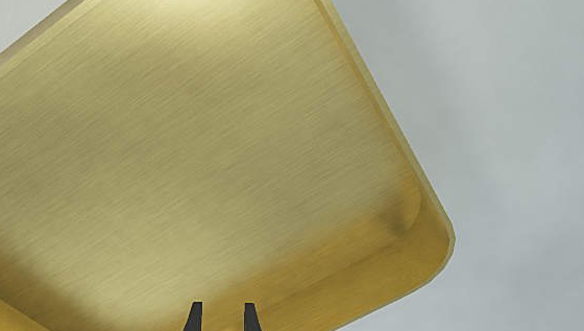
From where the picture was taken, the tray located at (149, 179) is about 0.175 m away.
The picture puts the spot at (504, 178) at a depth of 0.213 m.
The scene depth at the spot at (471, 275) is 0.247 m.
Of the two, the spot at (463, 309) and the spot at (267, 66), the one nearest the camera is the spot at (267, 66).
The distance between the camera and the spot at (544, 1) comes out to 0.170 m.
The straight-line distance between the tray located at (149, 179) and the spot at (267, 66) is 0.061 m.
